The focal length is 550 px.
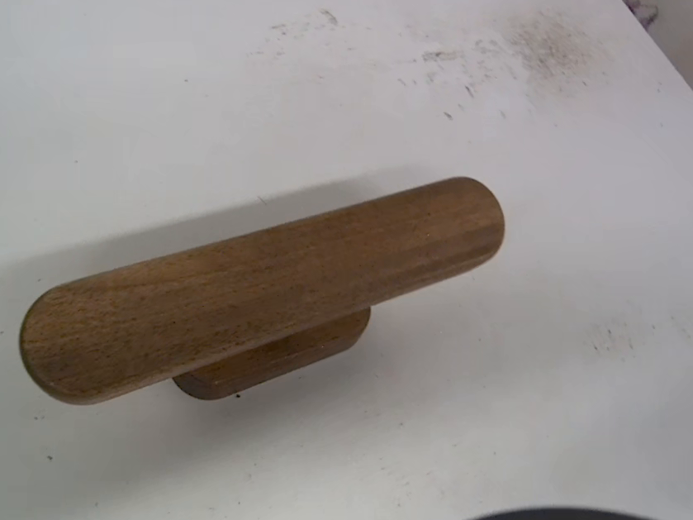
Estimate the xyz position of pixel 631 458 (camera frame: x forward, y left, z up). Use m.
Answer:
(0.368, -0.189, -0.125)

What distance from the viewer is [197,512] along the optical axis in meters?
0.28

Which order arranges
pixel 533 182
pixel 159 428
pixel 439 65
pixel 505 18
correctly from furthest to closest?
pixel 505 18 > pixel 439 65 > pixel 533 182 > pixel 159 428

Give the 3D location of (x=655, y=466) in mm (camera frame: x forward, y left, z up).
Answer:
(371, -206, -131)

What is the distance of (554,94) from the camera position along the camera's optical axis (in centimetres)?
54.4

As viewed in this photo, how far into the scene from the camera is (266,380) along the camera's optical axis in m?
0.32

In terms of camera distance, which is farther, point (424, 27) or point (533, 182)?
point (424, 27)

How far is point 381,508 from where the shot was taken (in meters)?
0.30

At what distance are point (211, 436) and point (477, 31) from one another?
17.17 inches

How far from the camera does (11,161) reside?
1.150 feet

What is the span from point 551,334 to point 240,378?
0.23m

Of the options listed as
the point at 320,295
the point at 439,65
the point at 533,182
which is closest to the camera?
the point at 320,295

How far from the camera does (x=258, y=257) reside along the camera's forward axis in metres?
0.26

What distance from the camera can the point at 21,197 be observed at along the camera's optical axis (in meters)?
0.34

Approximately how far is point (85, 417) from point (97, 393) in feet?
0.26

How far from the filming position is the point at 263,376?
314mm

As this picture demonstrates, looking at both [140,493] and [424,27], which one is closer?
[140,493]

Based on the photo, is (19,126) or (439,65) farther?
(439,65)

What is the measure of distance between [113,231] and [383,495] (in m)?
0.22

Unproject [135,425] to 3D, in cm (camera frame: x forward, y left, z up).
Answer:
(28.9, 11.6, -8.5)

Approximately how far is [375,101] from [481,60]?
0.420ft

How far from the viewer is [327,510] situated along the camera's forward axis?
0.29m

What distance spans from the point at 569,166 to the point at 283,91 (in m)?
0.25
